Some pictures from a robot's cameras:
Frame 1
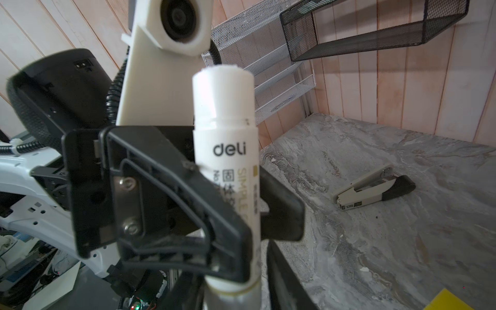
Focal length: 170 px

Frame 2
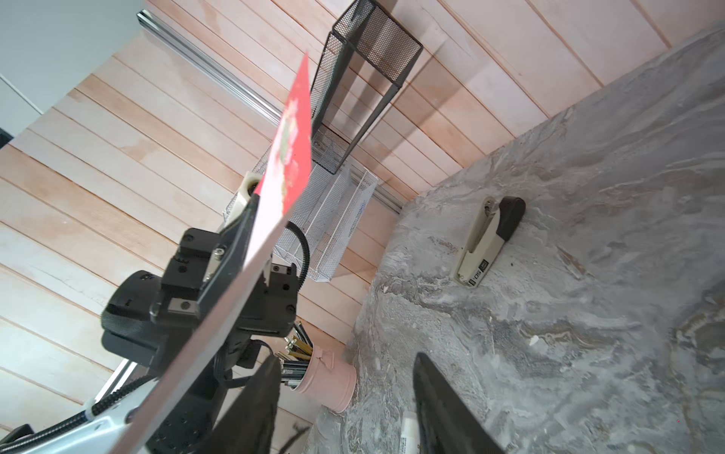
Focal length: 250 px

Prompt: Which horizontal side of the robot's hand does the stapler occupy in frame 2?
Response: Right.

